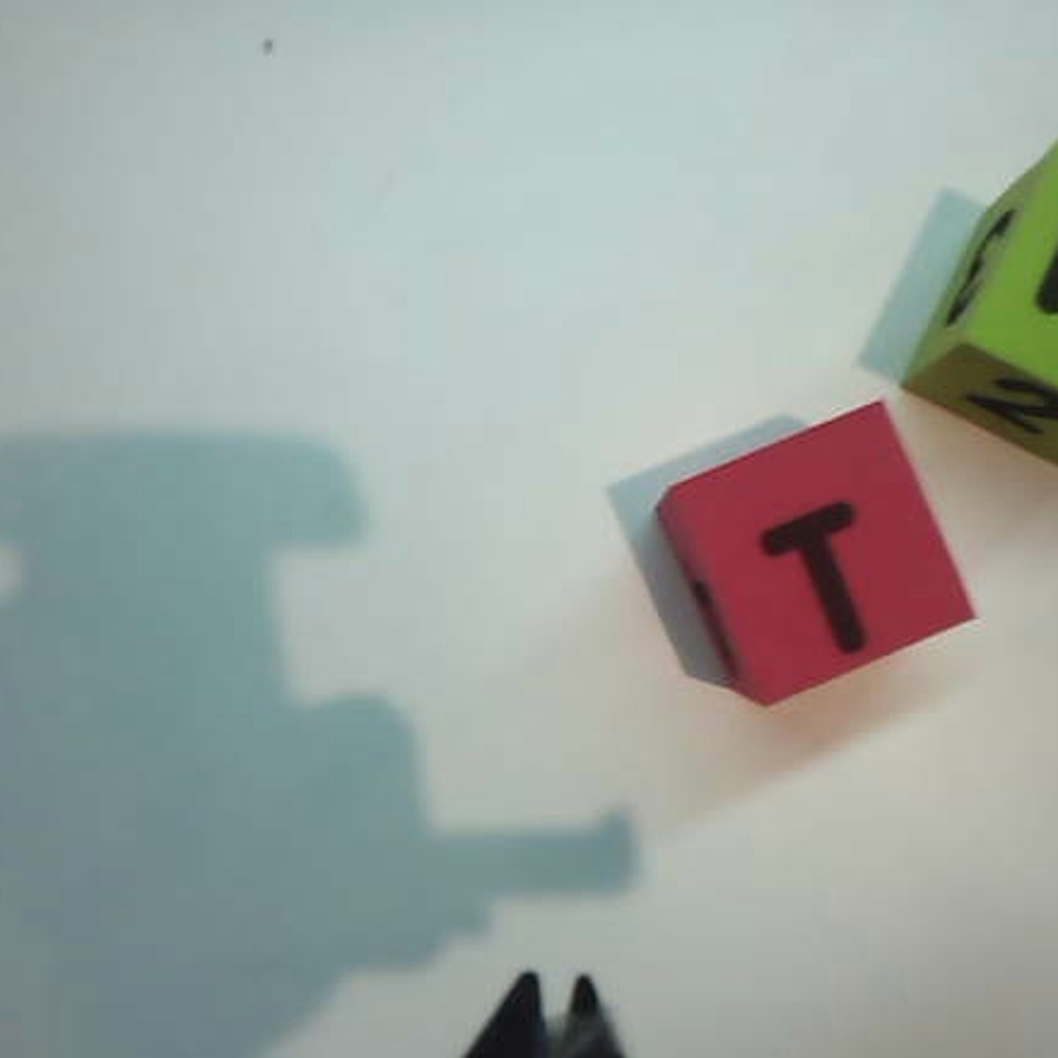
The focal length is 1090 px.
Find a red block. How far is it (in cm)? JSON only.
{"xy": [808, 541], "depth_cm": 22.9}
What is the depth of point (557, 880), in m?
0.27
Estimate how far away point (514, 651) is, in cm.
27.5
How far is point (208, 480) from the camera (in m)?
0.27
